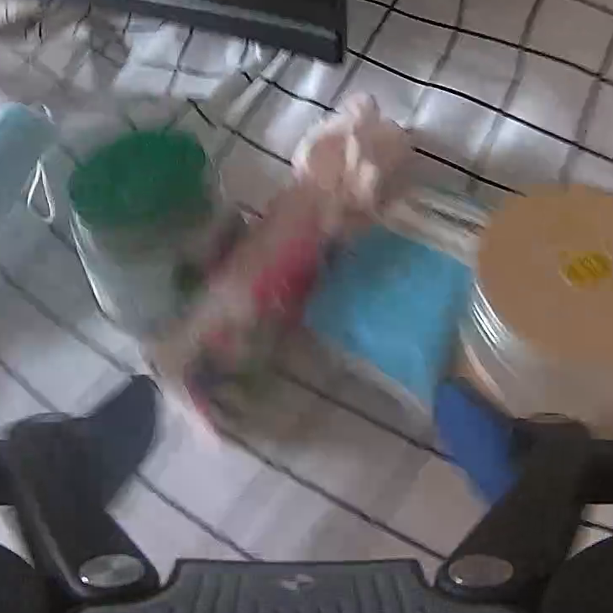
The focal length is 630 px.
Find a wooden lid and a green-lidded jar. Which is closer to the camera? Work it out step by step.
Wooden lid: pixel (581, 269), depth ≈ 17.2 cm
Green-lidded jar: pixel (147, 206), depth ≈ 24.5 cm
Compare the depths: 17.2 < 24.5
Closer: wooden lid
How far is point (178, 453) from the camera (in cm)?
25.3
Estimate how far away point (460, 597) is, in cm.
5.4
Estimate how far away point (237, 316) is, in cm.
24.1
